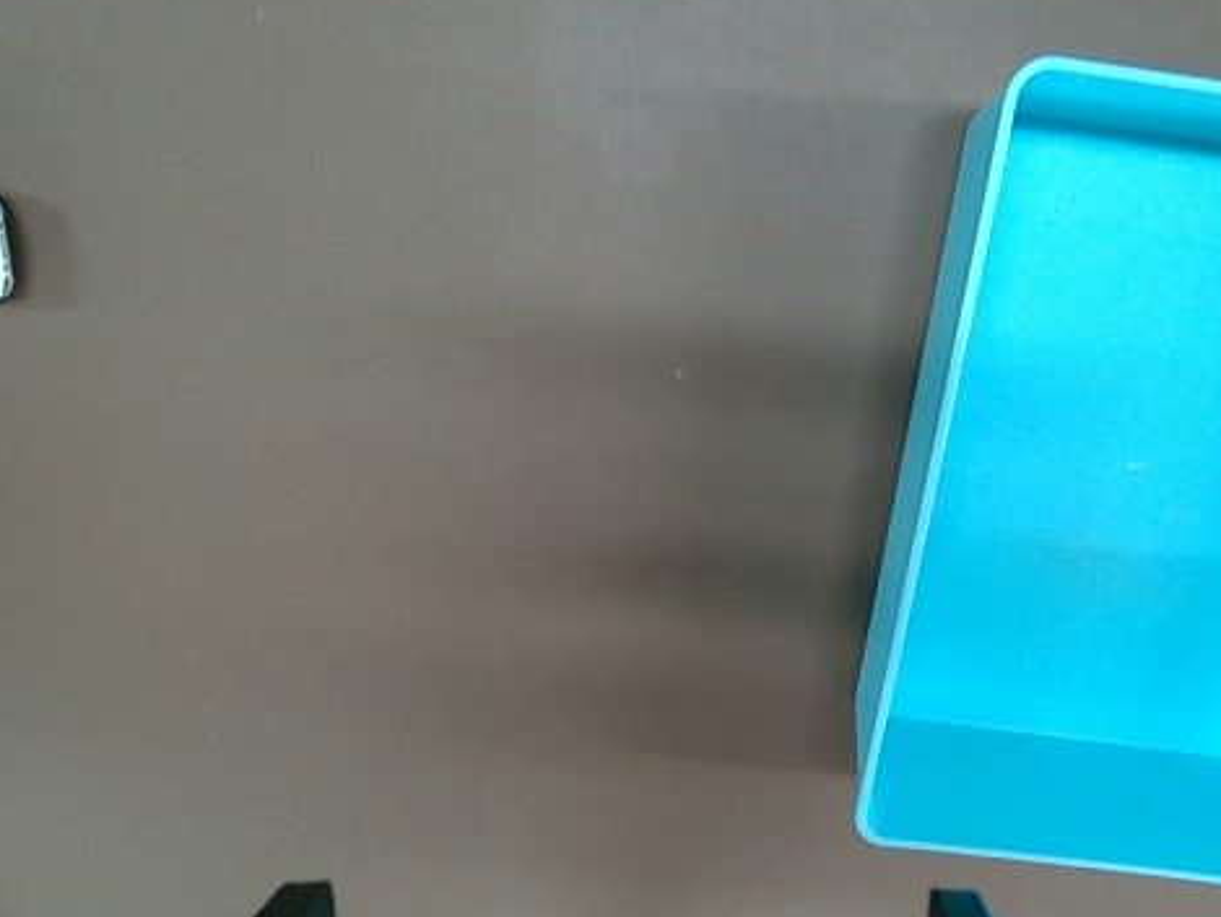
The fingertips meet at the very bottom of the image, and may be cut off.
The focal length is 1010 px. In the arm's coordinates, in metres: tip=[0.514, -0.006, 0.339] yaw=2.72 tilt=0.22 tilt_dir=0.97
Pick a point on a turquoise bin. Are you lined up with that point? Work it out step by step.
Turquoise bin: pixel (1206, 565)
Going straight down, the gripper lands at: (705, 442)
Offset right in the image: about 0.249 m
Offset up in the image: about -0.062 m
Image right, in the arm's axes = (cos(yaw), sin(yaw)) = (cos(2.72), sin(2.72)) = (-0.912, 0.409)
Image up, in the arm's axes = (-sin(yaw), cos(yaw)) = (-0.409, -0.912)
Move = offset right * image right + offset up * image up = 0.249 * (-0.912, 0.409) + (-0.062) * (-0.409, -0.912) = (-0.202, 0.158) m
Goal = tip + move = (0.514, -0.006) + (-0.202, 0.158) = (0.312, 0.152) m
Length of the move = sqrt((-0.202)^2 + 0.158^2) = 0.256 m
Lined up (within 0.02 m)? 0.256 >= 0.02, so no
